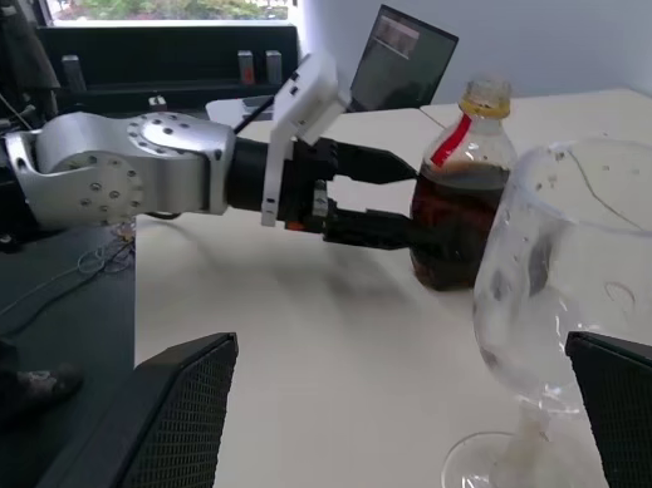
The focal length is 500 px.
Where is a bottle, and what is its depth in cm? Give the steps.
Location: (467, 162)
Edge pixels: (427, 285), (496, 81)
Size in the image = sqrt((496 - 427)^2 + (285 - 81)^2) = 215 px
Actual size: about 14.7 cm
Distance from the camera = focal length * actual size / size in the image = 500 * 14.7 / 215 = 34.2 cm
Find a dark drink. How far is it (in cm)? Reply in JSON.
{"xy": [456, 197], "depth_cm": 32.9}
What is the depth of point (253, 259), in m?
0.401
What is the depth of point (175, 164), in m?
0.322
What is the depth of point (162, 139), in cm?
32.6
